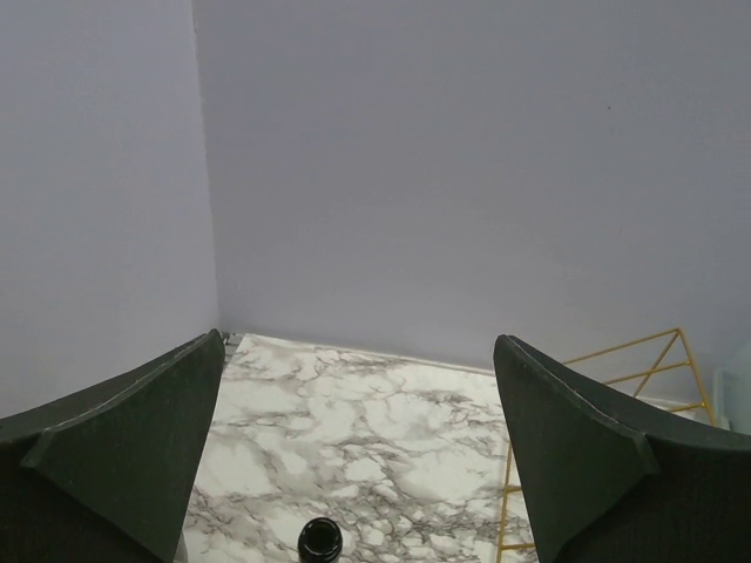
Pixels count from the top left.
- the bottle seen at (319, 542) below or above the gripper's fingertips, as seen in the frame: below
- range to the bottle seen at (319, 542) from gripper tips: 8.3 inches
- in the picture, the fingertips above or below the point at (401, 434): above
